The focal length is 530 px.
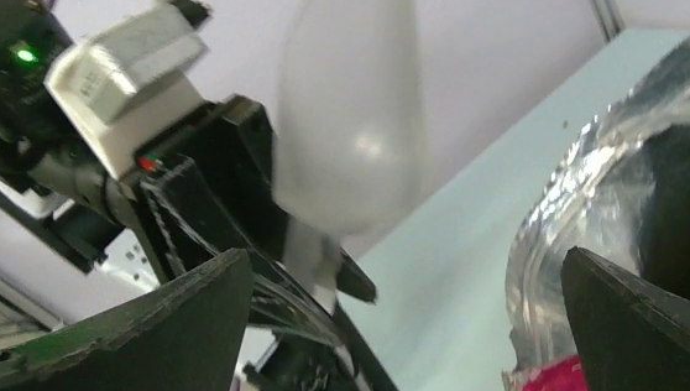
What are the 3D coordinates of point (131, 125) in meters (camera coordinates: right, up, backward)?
(-0.092, 0.030, -0.244)

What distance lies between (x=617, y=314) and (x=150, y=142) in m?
0.21

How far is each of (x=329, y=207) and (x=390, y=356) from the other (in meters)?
0.52

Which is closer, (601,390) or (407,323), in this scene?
(601,390)

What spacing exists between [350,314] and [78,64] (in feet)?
2.04

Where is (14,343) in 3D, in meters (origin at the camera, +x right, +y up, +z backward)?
(-0.446, -0.201, -0.775)

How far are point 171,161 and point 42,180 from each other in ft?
0.36

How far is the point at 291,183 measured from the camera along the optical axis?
0.20m

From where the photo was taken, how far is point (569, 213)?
268mm

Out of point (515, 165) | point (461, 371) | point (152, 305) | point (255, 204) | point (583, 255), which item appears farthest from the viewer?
point (515, 165)

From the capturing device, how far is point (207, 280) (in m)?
0.12

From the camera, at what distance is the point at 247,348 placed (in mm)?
570

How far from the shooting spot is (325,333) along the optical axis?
0.27m

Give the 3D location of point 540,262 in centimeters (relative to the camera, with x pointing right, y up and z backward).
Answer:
(10.1, -3.5, -26.4)

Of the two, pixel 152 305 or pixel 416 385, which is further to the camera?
pixel 416 385

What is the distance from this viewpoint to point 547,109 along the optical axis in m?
0.87

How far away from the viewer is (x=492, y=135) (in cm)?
94.5

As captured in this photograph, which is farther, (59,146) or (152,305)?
(59,146)

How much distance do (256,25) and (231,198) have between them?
55.0 cm

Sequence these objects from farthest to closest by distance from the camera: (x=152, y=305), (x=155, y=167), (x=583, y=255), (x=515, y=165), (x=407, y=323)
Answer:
1. (x=515, y=165)
2. (x=407, y=323)
3. (x=155, y=167)
4. (x=583, y=255)
5. (x=152, y=305)

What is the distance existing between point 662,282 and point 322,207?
0.27m

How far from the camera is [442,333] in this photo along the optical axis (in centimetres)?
64.4

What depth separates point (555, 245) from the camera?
0.27 metres
